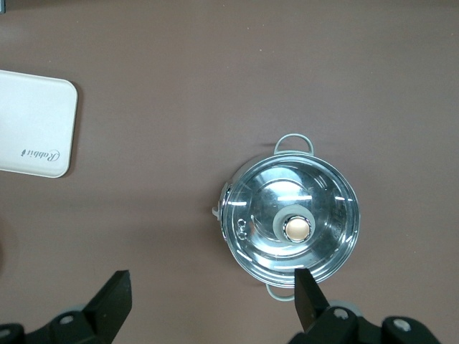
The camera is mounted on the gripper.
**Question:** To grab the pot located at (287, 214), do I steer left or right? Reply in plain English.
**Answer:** In this image, the pot located at (287, 214) sits on the gripper's right.

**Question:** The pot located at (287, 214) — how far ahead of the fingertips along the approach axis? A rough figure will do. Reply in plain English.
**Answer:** Only counting the approach direction, the pot located at (287, 214) is forward of the fingertip plane by 0.29 meters.

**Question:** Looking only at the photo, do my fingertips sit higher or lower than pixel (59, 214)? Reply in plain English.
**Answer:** The fingertips are lower in the photo.

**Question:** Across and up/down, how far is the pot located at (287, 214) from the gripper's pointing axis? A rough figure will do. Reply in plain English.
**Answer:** To center the pot located at (287, 214) on the tool axis, the gripper moves 0.11 meters to the right and 0.04 meters down.

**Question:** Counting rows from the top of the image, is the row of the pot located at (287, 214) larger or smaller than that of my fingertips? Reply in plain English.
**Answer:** The row number is smaller for the pot located at (287, 214).

